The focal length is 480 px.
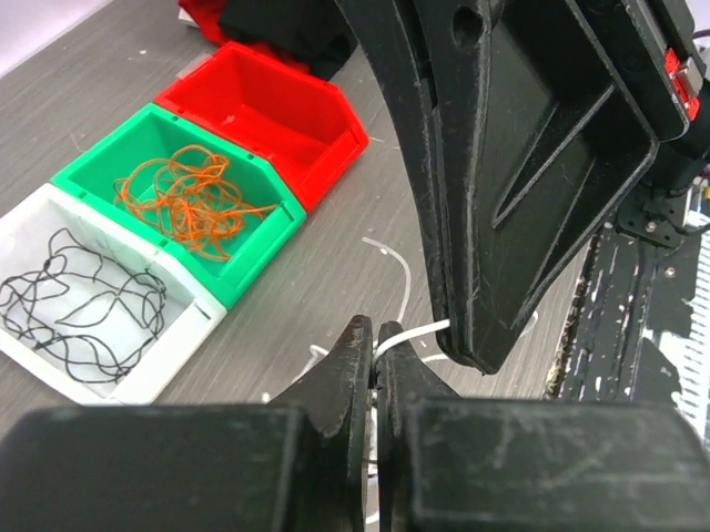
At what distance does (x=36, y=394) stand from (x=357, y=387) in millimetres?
416

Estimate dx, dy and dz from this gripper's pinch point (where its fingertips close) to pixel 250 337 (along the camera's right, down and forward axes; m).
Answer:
(-0.099, 0.045, 0.285)

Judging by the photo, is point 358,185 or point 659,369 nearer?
point 659,369

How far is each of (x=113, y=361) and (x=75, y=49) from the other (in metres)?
0.441

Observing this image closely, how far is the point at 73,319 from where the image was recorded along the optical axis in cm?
43.3

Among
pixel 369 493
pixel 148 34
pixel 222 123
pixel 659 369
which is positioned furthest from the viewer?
pixel 148 34

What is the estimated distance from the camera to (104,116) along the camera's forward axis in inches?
22.27

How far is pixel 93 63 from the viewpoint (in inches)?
24.08

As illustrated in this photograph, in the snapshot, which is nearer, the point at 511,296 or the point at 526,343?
the point at 511,296

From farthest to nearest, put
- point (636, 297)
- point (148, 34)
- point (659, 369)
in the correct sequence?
point (148, 34), point (636, 297), point (659, 369)

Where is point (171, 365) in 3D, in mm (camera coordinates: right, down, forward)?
(-145, 79, 385)

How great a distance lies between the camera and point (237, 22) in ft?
1.957

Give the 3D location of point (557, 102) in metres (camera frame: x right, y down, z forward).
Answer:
(0.055, -0.045, 0.128)

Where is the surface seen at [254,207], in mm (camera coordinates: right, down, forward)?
(-100, -59, 489)

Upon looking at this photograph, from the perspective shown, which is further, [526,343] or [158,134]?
[158,134]

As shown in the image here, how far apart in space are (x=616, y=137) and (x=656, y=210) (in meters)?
0.463

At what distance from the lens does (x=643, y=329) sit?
44.7cm

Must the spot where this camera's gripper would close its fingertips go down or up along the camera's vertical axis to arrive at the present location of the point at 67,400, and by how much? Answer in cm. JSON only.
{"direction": "down", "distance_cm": 9.2}

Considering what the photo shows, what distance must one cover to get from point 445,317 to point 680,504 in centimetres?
9.1

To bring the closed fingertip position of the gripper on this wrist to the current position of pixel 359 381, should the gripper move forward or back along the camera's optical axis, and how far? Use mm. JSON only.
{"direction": "back", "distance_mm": 56}

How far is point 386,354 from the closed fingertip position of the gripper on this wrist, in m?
0.040

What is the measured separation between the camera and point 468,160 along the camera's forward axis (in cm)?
11.1

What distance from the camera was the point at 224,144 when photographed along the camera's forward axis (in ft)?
1.459

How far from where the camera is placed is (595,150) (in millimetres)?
134

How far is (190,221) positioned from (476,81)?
1.318 feet

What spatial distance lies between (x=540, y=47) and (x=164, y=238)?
337mm

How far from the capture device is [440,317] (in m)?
0.122
